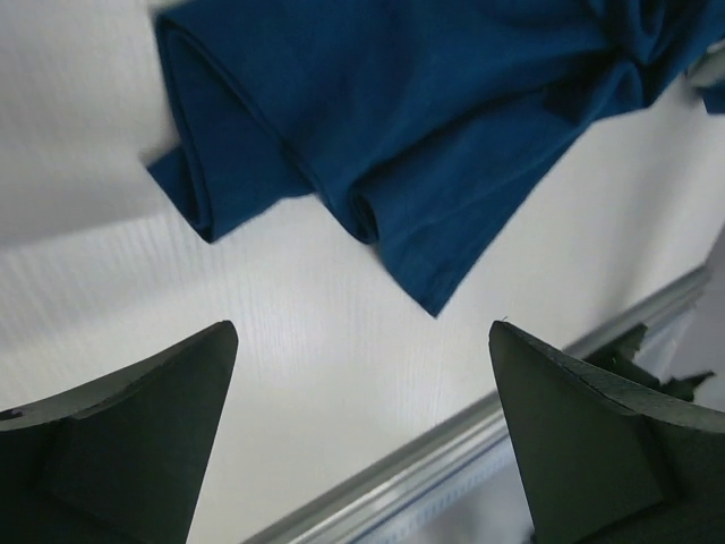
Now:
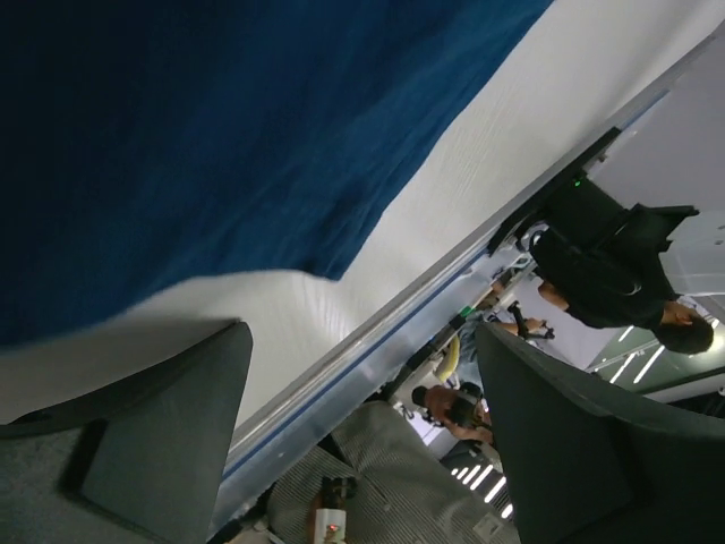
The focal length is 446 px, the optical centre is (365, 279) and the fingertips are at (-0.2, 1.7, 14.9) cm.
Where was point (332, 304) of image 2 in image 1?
[416, 370]
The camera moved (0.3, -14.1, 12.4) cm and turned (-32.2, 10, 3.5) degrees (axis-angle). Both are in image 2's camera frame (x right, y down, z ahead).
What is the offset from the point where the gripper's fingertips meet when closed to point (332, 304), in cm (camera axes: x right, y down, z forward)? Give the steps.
In image 1: (416, 370)
Lens distortion: small
Without the rotation = (416, 370) rotated by (32.2, -10, -3.5) degrees = (334, 109)
Parallax in y = 109 - 304 = -195 px
Pixels from centre = 109 - 279 = -170 px
Depth = (focal length * move down - pixels from centre * move ahead) / parallax = (446 * (-14.1) - (-170) * 12.4) / (-195) = (-6288.6 - (-2108)) / (-195) = -4180.6 / (-195) = 21.4 cm
Right of the camera = (x - centre x) * depth / focal length = (332 - 365) * 21.4 / 446 = -1.6 cm
Down from the camera = (y - centre y) * depth / focal length = (304 - 279) * 21.4 / 446 = 1.2 cm
Offset = (right, down, depth) - fingertips = (-1.6, 1.2, 21.4) - (-0.2, 1.7, 14.9) = (-1.4, -0.5, 6.5) cm
Is that point where the fingertips would close? no
